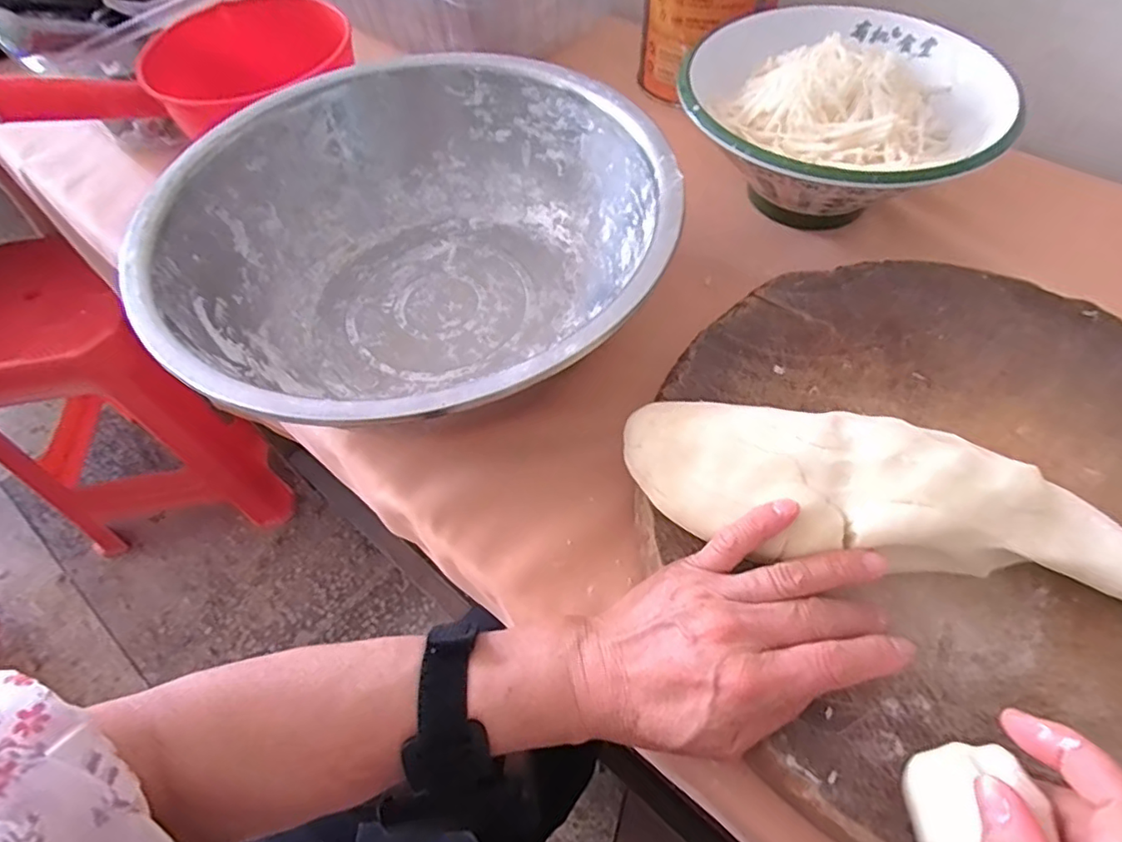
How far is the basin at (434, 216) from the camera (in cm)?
42.1
